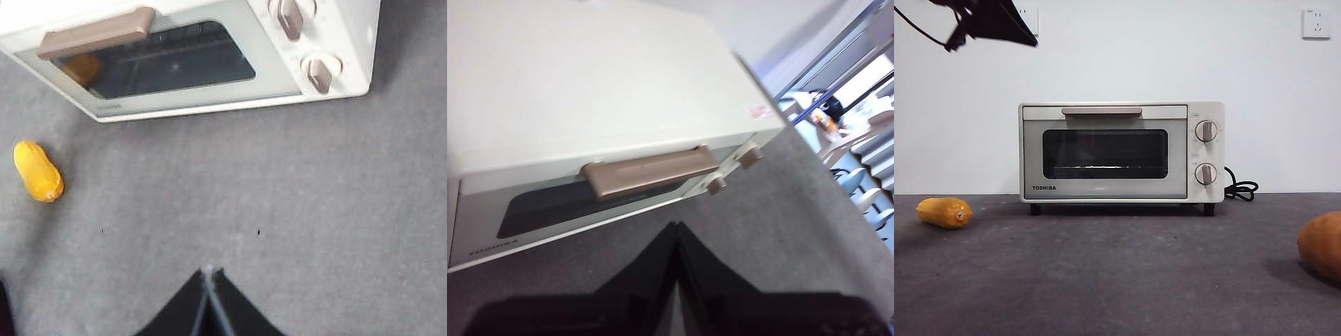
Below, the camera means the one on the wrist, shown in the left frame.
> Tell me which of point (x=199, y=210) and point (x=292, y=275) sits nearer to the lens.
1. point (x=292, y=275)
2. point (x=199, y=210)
1.
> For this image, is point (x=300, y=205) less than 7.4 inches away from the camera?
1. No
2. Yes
1.
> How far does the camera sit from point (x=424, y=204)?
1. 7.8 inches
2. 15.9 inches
2.
